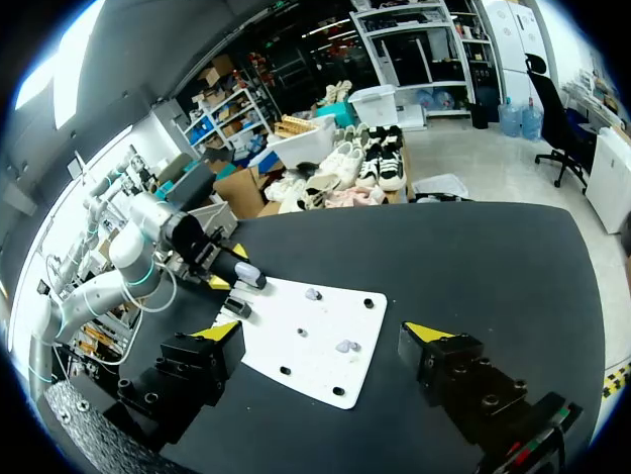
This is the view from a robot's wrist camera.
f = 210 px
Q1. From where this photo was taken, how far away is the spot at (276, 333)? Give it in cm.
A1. I'd say 29.6 cm.

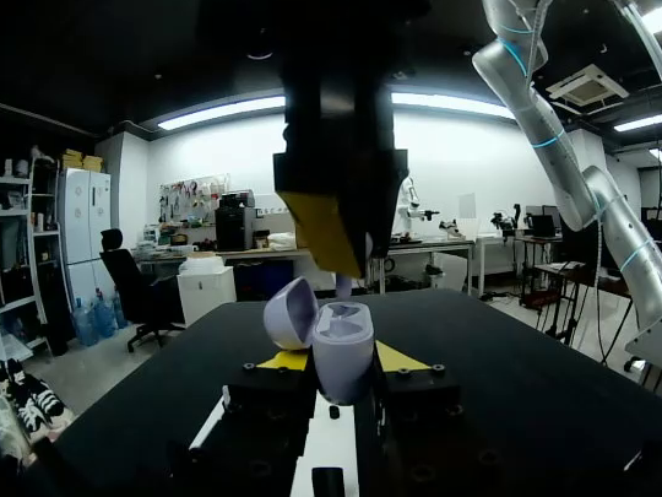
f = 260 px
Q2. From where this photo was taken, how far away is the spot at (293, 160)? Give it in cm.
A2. I'd say 7.3 cm.

